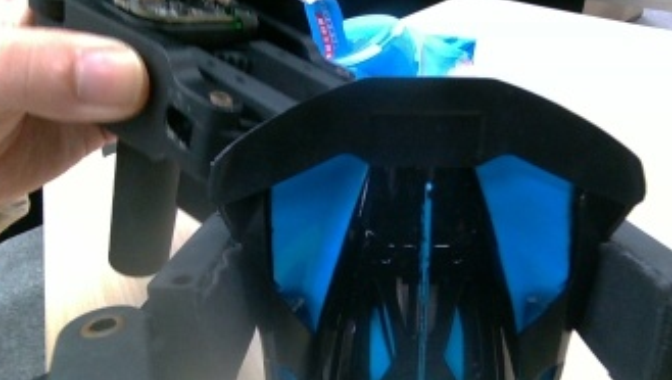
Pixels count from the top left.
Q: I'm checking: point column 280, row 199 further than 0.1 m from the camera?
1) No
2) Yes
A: 1)
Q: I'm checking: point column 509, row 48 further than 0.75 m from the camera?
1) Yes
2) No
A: 2)
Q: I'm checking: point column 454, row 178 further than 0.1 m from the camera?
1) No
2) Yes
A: 1)
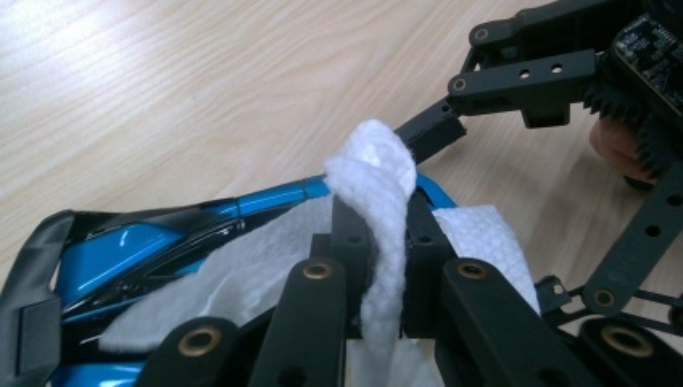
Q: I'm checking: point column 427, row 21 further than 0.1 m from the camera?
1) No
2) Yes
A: 2)
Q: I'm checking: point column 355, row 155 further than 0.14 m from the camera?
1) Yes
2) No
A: 2)
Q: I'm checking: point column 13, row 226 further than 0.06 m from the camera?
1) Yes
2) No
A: 1)
